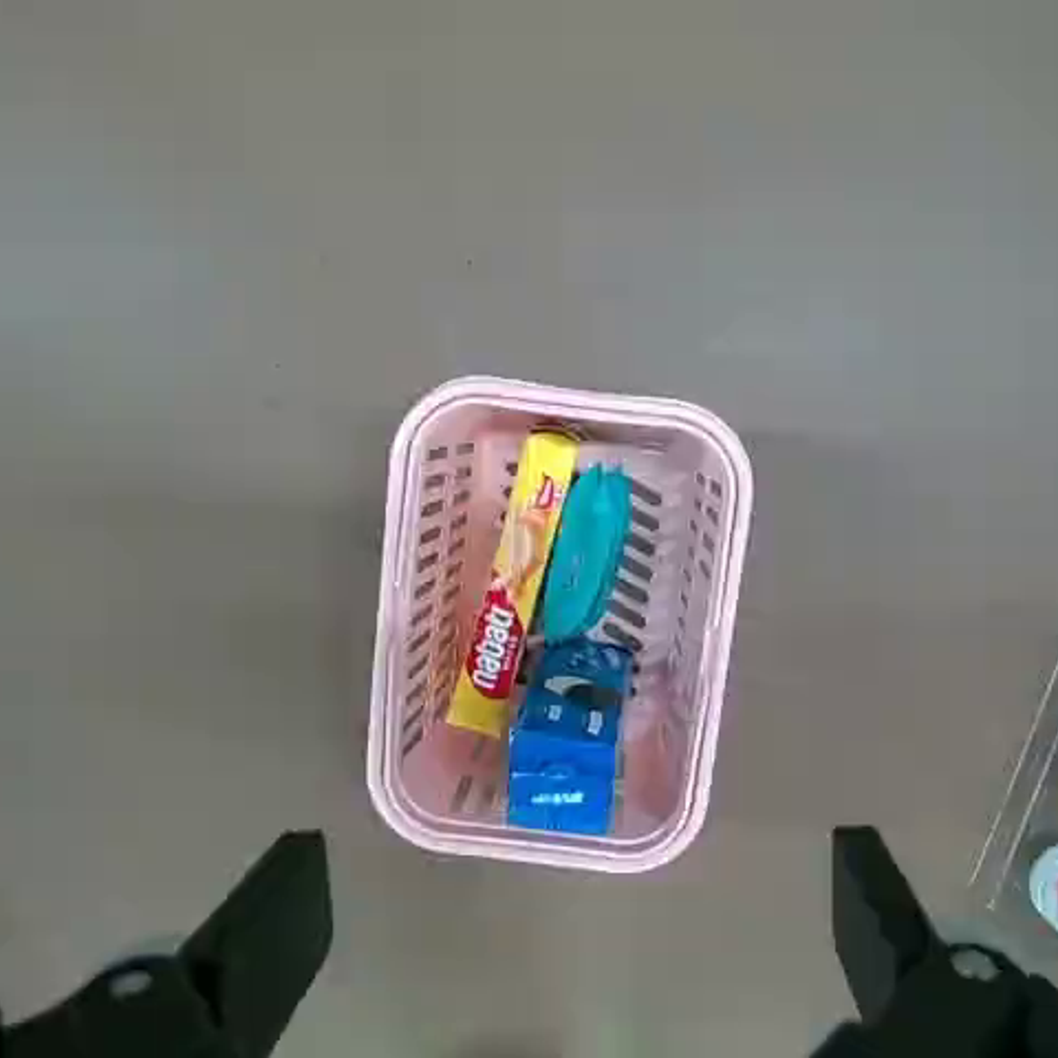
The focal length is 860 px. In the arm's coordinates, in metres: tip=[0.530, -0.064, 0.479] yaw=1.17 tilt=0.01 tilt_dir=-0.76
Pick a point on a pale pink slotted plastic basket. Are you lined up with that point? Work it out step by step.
Pale pink slotted plastic basket: at (435, 772)
Spot straight below the gripper: (629, 528)
Gap right in the picture ~ -0.126 m
Gap up in the picture ~ -0.148 m
Picture right, in the arm's axes = (cos(yaw), sin(yaw)) = (cos(1.17), sin(1.17)) = (0.390, 0.921)
Picture up, in the arm's axes = (-sin(yaw), cos(yaw)) = (-0.921, 0.390)
Move = gap right * picture right + gap up * picture up = -0.126 * (0.390, 0.921) + (-0.148) * (-0.921, 0.390) = (0.087, -0.174) m
Goal = tip + move = (0.530, -0.064) + (0.087, -0.174) = (0.617, -0.238) m
Length of the move = sqrt(0.087**2 + (-0.174)**2) = 0.195 m
Lined up (within 0.02 m)? 0.195 >= 0.02, so no
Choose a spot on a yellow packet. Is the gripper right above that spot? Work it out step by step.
Yellow packet: at (547, 461)
Spot straight below the gripper: (629, 528)
Gap right in the picture ~ -0.048 m
Gap up in the picture ~ 0.050 m
Picture right, in the arm's axes = (cos(yaw), sin(yaw)) = (cos(1.17), sin(1.17)) = (0.390, 0.921)
Picture up, in the arm's axes = (-sin(yaw), cos(yaw)) = (-0.921, 0.390)
Move = gap right * picture right + gap up * picture up = -0.048 * (0.390, 0.921) + 0.050 * (-0.921, 0.390) = (-0.065, -0.025) m
Goal = tip + move = (0.530, -0.064) + (-0.065, -0.025) = (0.465, -0.089) m
Length of the move = sqrt((-0.065)**2 + (-0.025)**2) = 0.070 m
Lined up (within 0.02 m)? 0.070 >= 0.02, so no
